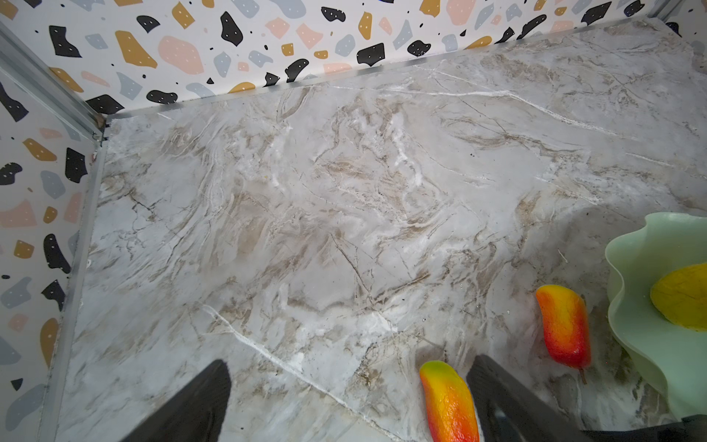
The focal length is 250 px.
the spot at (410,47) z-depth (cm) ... 49.6
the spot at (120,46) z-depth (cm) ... 38.1
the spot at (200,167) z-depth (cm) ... 38.9
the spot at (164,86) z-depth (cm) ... 44.1
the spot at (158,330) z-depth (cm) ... 29.6
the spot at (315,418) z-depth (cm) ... 26.0
